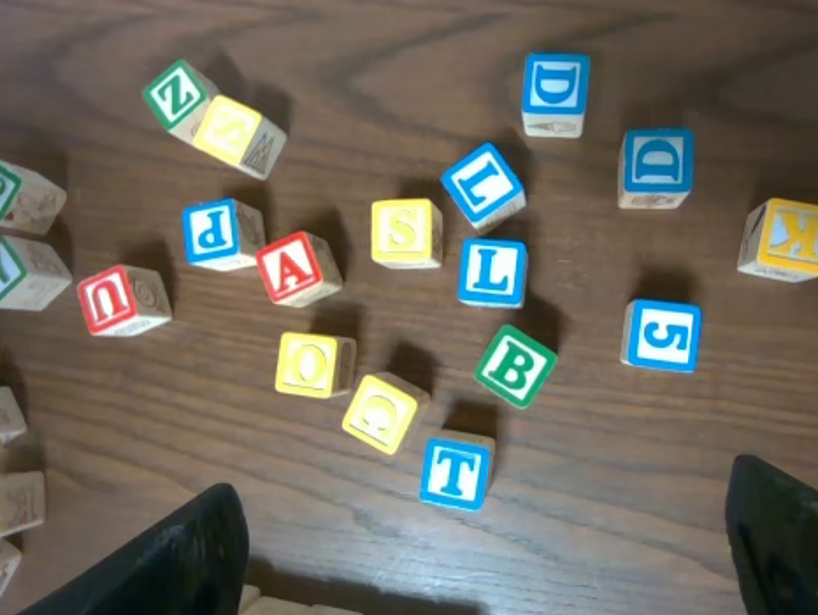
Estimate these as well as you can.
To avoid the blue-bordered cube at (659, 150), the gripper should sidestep left.
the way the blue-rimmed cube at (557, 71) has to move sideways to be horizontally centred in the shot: left.
